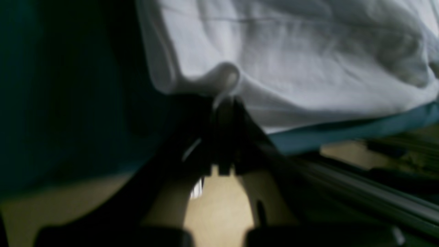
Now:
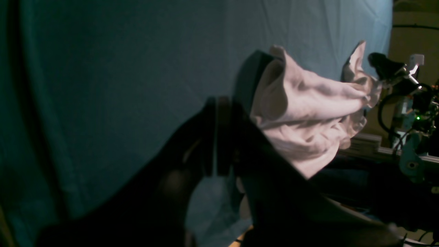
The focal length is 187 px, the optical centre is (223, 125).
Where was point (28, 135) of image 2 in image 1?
out of view
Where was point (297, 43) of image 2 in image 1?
out of view
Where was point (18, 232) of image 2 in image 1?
out of view
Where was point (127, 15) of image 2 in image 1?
out of view
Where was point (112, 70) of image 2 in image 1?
out of view
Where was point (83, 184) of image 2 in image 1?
out of view
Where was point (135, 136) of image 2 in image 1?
out of view
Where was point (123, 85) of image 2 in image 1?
out of view
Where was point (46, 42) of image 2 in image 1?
out of view
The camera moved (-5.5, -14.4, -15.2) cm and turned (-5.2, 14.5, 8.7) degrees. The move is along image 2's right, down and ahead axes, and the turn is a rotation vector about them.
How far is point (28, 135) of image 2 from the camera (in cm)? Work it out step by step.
Match in image 1: out of view, so can't triangulate
Depth by eye ≈ 10.2 cm
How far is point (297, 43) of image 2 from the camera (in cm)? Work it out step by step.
Match in image 1: out of view, so can't triangulate
Depth by eye ≈ 28.2 cm
